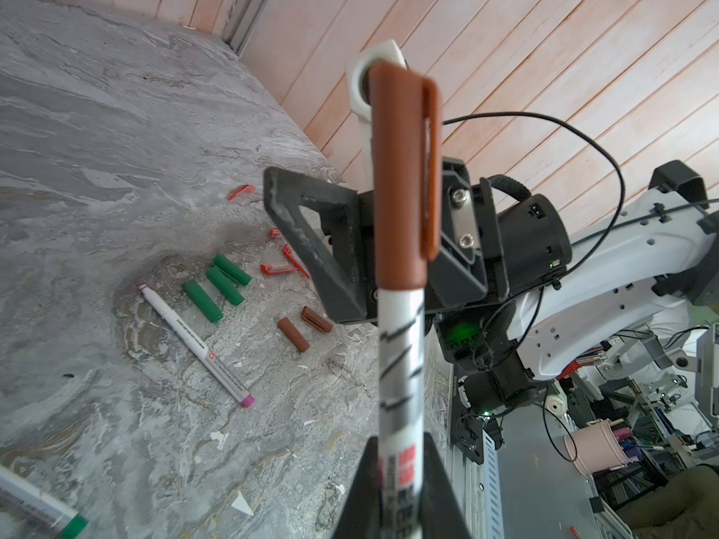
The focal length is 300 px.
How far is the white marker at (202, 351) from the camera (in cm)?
23.9
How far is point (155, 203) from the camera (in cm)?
29.9
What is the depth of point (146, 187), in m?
0.300
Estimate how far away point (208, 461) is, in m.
0.223
